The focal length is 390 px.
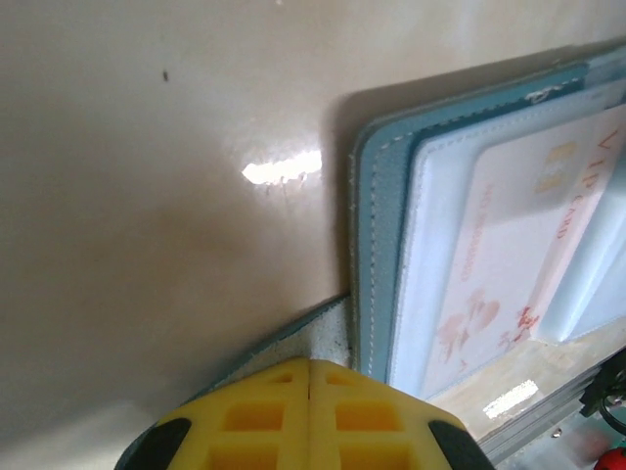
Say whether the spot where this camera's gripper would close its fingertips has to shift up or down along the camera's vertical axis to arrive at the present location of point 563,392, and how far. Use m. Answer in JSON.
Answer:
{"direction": "down", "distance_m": 0.071}

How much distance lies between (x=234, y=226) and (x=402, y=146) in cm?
3.2

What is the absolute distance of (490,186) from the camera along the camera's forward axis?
80 mm

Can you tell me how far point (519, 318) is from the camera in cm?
12.7

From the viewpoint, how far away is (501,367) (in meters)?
0.170

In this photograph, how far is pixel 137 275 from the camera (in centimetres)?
6.2

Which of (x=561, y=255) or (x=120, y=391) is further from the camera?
(x=561, y=255)

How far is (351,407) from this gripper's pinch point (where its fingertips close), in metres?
0.023

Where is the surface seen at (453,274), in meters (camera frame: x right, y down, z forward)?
(0.035, 0.009, 0.091)

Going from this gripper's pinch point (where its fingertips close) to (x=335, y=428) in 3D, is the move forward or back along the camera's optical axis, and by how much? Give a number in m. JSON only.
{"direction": "back", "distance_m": 0.031}

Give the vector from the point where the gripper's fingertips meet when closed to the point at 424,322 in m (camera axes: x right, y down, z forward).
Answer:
(0.029, -0.013, 0.003)

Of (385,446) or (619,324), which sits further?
(619,324)

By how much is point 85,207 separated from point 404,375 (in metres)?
0.091

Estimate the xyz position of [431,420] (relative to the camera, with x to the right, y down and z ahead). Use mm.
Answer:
(21, 31, 64)

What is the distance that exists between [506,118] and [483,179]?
0.012 meters

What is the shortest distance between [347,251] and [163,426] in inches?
1.85

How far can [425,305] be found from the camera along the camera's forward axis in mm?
93

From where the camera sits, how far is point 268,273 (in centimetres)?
7.5

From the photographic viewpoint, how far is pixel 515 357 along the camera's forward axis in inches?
6.77

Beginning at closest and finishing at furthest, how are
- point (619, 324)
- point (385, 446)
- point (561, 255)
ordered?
1. point (385, 446)
2. point (561, 255)
3. point (619, 324)

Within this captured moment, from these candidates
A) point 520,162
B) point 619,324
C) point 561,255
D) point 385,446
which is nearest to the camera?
point 385,446

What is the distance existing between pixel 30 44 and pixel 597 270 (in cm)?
15.3

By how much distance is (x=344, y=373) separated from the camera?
0.271 ft

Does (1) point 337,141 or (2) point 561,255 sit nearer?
(1) point 337,141

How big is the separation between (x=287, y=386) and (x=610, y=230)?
0.353ft

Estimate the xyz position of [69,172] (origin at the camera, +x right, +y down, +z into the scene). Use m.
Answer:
(-0.030, -0.008, 0.049)

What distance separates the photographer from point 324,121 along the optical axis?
0.063 m
